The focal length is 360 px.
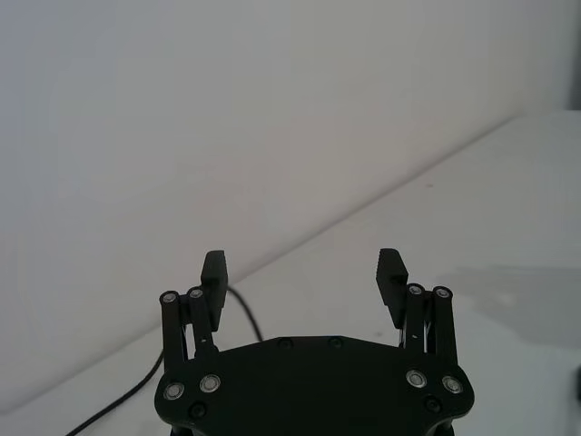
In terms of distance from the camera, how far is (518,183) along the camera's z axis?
505mm

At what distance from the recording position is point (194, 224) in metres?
0.392

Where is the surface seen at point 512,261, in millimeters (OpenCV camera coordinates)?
(229, 43, 363)

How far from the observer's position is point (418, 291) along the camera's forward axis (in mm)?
145

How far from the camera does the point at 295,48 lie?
1.389 ft

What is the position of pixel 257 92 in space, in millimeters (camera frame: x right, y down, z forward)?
(-37, -144, 404)

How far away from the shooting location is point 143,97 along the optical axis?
32.7 cm

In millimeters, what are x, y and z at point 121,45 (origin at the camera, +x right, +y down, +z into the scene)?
(-145, -150, 306)

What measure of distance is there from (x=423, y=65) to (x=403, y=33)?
0.073 meters

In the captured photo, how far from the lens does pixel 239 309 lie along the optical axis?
399 mm

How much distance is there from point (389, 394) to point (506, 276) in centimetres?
31.2

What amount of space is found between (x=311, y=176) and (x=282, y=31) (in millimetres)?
182

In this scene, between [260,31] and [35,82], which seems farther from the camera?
[260,31]

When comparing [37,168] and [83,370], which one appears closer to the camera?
[37,168]

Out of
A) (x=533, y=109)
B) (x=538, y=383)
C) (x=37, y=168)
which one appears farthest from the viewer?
(x=533, y=109)

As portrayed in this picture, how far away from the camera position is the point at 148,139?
1.112 ft

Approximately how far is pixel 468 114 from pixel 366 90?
29.7 cm

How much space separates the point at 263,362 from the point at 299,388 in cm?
1.4

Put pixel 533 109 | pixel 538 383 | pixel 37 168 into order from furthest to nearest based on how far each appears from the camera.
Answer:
pixel 533 109
pixel 37 168
pixel 538 383

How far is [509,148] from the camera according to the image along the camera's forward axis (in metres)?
0.619

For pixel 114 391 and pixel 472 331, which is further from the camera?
pixel 114 391

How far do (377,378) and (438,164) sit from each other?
22.46 inches

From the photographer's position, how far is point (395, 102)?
555 millimetres
